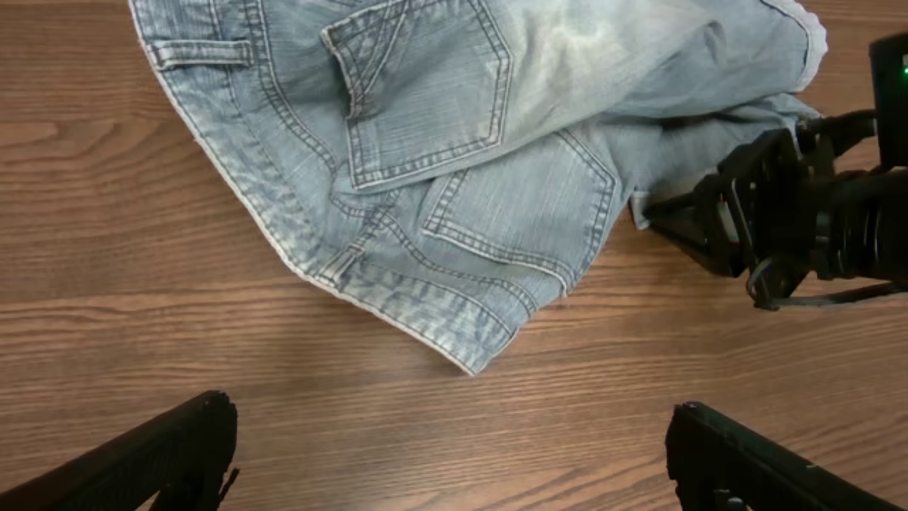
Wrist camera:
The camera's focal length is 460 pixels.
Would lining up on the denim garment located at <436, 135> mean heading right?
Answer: no
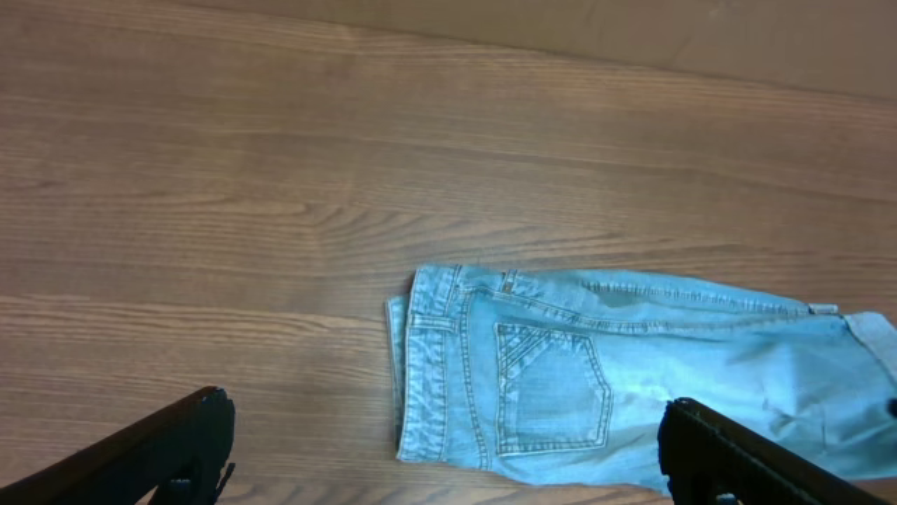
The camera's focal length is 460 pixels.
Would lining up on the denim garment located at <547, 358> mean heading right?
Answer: yes
